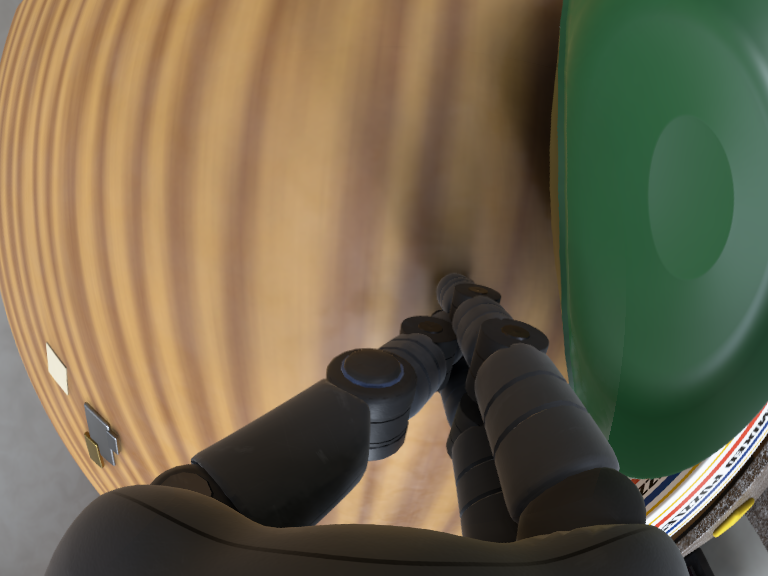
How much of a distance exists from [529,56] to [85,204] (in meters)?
0.332

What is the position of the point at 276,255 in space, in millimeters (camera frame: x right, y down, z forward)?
(-61, -18, 167)

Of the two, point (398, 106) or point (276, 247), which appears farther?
point (276, 247)

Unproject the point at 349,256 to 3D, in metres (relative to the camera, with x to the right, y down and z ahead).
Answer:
(-0.019, -0.017, 0.165)

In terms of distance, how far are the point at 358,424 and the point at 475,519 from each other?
1.62 inches

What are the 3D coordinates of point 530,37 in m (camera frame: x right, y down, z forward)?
(0.081, -0.138, 0.117)

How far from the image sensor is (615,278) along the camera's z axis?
13.9 centimetres

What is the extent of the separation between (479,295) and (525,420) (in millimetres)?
73

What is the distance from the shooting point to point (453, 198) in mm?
152

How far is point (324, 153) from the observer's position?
0.148 metres

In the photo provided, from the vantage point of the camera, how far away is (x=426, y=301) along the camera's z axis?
0.562 ft

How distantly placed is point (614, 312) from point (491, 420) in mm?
133

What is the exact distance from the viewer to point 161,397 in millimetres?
218

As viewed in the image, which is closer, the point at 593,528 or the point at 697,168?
the point at 593,528

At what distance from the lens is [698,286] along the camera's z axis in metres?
0.145

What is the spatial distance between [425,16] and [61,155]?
313mm

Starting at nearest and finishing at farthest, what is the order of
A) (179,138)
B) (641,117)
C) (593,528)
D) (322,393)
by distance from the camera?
(593,528) < (322,393) < (641,117) < (179,138)

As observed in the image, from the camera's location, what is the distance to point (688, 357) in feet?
0.491

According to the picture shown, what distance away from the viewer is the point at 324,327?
7.11 inches

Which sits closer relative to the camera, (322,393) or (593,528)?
(593,528)

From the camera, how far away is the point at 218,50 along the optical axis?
12.7 centimetres

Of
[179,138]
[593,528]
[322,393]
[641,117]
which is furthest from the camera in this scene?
[179,138]

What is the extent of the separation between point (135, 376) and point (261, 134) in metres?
0.244
